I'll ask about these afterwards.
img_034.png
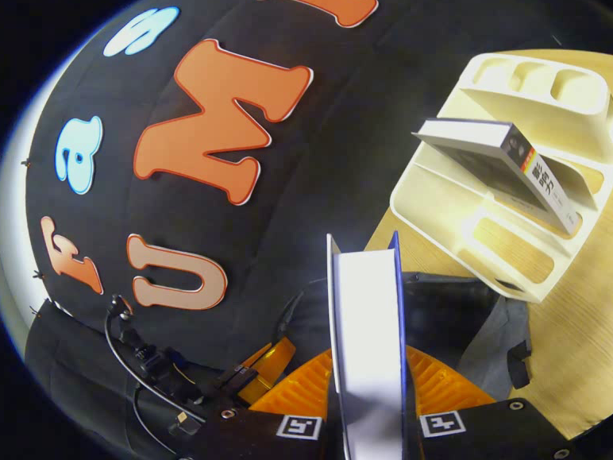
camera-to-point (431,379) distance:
9 centimetres.
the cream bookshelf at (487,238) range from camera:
37 centimetres.
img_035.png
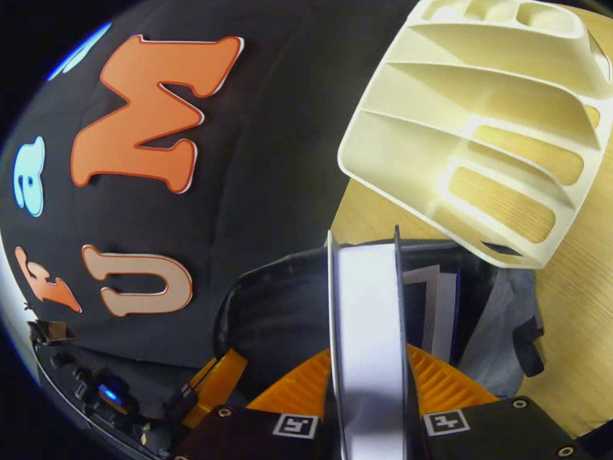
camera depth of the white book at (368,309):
11 centimetres.
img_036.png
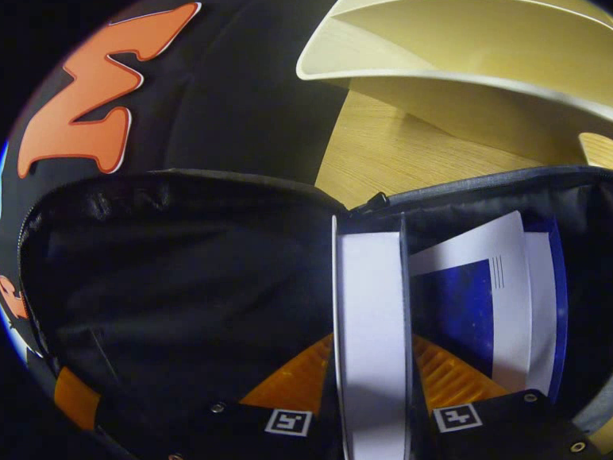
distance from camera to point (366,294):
10 centimetres.
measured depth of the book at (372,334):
10 centimetres.
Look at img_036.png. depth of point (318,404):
7 centimetres.
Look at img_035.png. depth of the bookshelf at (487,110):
24 centimetres.
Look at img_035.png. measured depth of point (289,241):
67 centimetres.
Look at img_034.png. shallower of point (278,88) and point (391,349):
Point (391,349).
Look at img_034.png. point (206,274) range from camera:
67 centimetres.
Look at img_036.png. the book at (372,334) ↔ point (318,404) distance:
4 centimetres.
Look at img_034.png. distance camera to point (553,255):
24 centimetres.
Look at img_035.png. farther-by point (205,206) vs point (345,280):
41 centimetres.
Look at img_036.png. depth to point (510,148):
15 centimetres.
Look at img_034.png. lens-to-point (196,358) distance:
83 centimetres.
